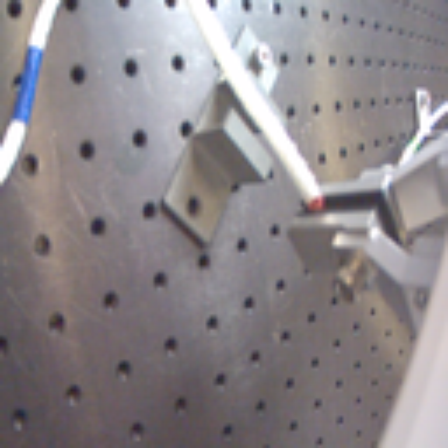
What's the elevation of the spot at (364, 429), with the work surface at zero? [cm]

0.0cm

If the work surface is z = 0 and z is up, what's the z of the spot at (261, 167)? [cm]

2.8cm

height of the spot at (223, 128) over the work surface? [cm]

2.7cm

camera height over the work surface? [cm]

14.9cm

